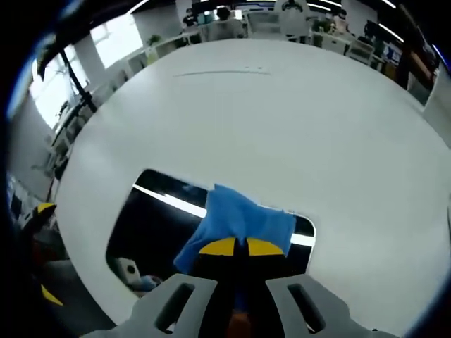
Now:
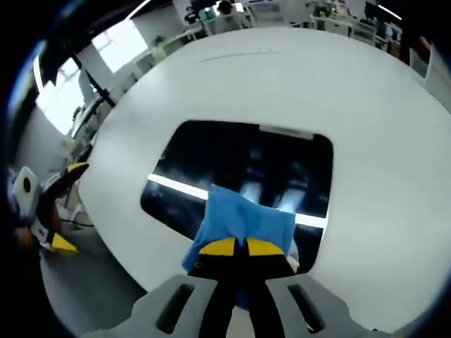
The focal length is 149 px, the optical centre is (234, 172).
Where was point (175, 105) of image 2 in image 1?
[140, 139]
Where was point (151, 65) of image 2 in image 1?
[143, 65]
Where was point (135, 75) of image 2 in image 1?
[126, 73]
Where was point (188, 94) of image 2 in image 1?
[156, 124]
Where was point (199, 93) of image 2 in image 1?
[167, 126]
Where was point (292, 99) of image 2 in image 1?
[277, 154]
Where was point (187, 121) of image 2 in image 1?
[147, 170]
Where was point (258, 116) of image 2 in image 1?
[229, 180]
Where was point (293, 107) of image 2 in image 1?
[276, 168]
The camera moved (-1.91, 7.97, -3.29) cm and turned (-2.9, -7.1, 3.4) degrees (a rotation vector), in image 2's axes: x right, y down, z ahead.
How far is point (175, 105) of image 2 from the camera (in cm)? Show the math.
Same point in image 1: (140, 139)
Lens distortion: too large to triangulate
Depth by eye ≈ 27.7 cm
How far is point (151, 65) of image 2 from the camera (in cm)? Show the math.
Same point in image 1: (143, 65)
Lens distortion: too large to triangulate
Depth by eye ≈ 309.5 cm
